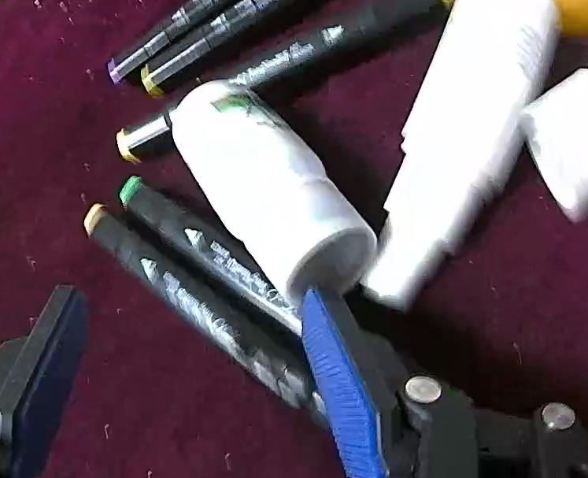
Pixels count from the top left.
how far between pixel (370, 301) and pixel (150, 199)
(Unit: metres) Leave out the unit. 0.086
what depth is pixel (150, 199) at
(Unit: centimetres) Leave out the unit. 16.9
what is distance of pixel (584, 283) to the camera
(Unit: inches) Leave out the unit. 4.5
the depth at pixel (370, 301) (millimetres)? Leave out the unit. 136
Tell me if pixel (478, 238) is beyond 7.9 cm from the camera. Yes
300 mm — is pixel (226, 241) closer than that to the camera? Yes
